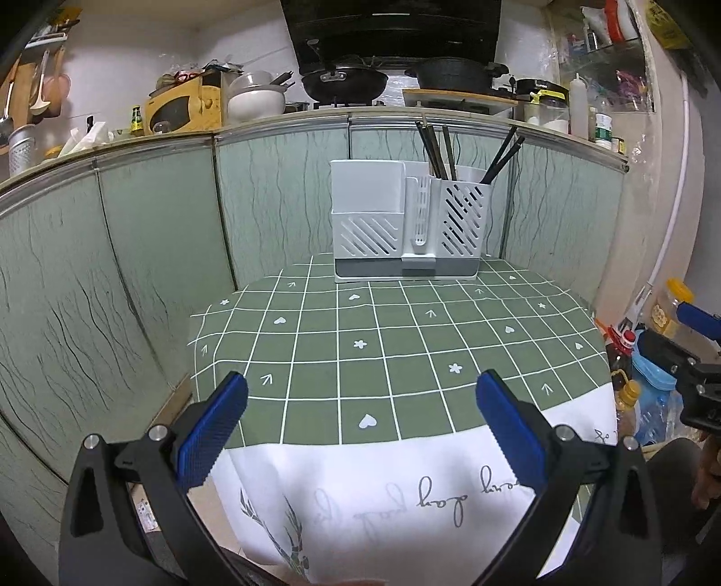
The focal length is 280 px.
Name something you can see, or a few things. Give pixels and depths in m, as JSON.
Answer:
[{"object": "white utensil holder", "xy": [405, 225], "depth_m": 0.396}]

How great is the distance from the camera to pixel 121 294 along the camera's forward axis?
1.528 feet

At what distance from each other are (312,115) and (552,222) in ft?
2.459

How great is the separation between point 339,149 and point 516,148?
1.658 ft

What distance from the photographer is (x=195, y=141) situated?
62.7cm

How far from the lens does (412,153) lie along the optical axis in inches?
25.81

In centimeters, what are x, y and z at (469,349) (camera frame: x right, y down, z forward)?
(12.4, 5.8, 29.4)

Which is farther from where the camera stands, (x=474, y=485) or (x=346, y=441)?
(x=346, y=441)

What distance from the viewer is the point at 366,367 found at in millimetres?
277

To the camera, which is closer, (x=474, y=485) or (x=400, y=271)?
(x=474, y=485)

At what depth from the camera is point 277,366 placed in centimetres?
27.6

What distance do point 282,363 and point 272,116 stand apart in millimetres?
758

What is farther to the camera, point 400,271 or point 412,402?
point 400,271

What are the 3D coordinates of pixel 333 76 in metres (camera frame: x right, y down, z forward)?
(-0.089, -0.734, 0.696)

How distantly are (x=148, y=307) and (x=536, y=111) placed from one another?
1262 mm

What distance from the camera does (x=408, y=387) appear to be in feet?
0.828

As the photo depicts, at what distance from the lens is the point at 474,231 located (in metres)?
0.396

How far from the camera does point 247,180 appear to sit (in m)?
0.759
